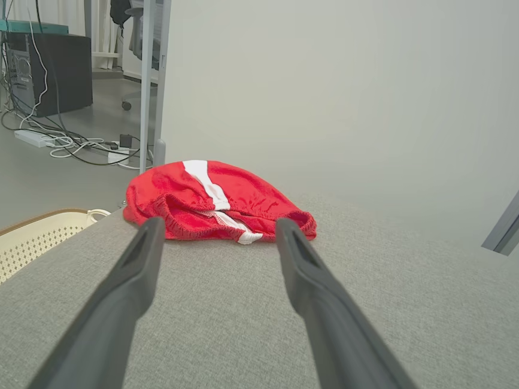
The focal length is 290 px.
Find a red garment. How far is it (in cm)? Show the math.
Pixel: (215, 202)
Endpoints: (126, 195), (296, 206)
Size in pixels = √((296 - 126)² + (206 - 195)²) = 170 px
Real size ≈ 24.1 cm
Distance from the camera = focal length · real size / size in pixels = 290 · 24.1 / 170 = 41.1 cm
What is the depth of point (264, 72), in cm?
80.6
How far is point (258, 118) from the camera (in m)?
0.858
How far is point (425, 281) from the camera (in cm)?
33.1
